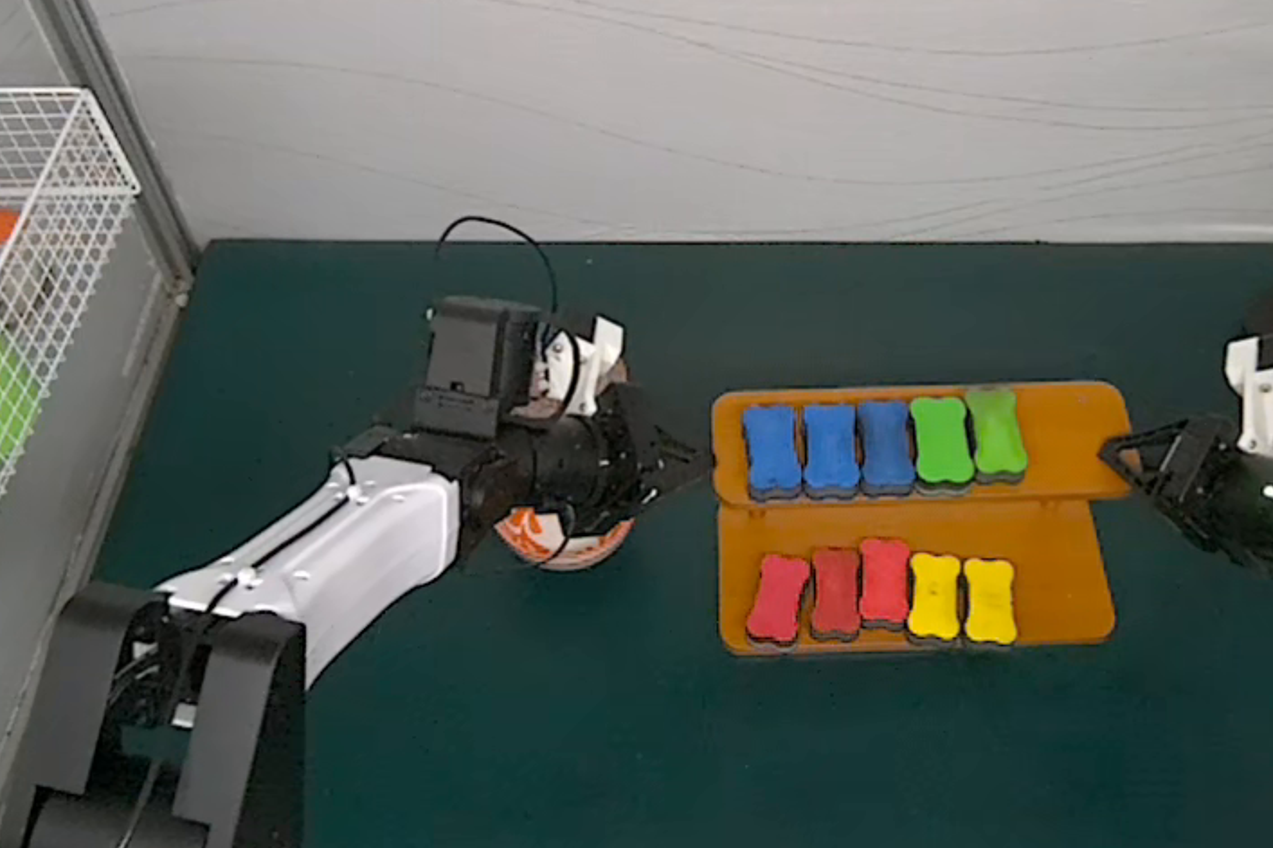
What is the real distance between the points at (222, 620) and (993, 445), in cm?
53.7
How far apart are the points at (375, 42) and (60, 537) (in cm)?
47.9
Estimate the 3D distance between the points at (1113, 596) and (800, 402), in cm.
29.3
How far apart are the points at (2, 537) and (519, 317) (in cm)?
28.9
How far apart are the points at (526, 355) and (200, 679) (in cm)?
29.7
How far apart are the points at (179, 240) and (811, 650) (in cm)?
71.6
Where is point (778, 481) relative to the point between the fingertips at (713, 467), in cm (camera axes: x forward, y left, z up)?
-2.8, -4.4, -0.8
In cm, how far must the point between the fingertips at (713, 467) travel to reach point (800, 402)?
7.5
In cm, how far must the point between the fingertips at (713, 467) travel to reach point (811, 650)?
17.0
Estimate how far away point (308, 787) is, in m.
0.529
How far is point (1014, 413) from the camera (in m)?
0.919
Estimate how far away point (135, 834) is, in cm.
48.2
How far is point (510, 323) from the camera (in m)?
0.767
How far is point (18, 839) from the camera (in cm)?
48.8
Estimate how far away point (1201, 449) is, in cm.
81.9
